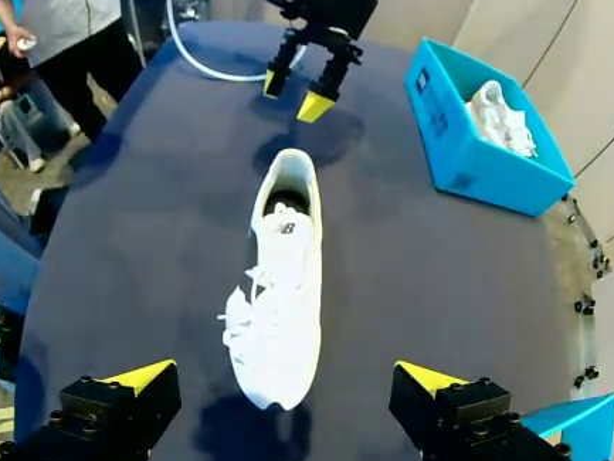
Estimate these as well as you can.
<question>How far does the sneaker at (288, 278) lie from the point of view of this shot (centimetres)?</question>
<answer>Approximately 29.5 centimetres.</answer>
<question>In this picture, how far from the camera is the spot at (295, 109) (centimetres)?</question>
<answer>Approximately 55.0 centimetres.</answer>
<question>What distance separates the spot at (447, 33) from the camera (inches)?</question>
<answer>Approximately 53.9 inches.</answer>
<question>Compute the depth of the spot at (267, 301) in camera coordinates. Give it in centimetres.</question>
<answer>Approximately 28.6 centimetres.</answer>
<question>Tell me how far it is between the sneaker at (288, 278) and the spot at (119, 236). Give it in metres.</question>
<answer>Approximately 0.268 metres.</answer>
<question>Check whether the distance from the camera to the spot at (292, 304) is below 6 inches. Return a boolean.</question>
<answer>False</answer>
